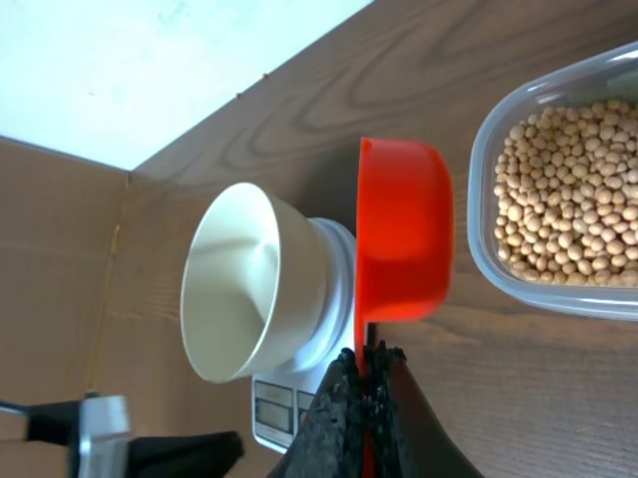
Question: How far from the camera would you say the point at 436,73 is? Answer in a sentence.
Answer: Its depth is about 363 mm.

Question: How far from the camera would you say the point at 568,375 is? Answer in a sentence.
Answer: Its depth is about 238 mm.

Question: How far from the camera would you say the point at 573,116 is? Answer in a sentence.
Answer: Its depth is about 211 mm.

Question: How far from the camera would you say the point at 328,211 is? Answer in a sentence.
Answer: Its depth is about 445 mm.

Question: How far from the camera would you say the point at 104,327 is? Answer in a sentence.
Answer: Its depth is about 1004 mm.

